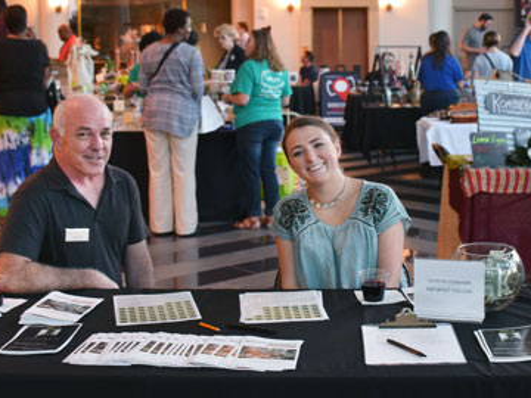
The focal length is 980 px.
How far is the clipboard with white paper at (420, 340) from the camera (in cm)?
204.3
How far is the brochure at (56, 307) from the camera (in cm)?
237.5
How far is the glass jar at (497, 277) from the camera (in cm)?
229.9
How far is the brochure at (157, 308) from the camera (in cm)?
236.9
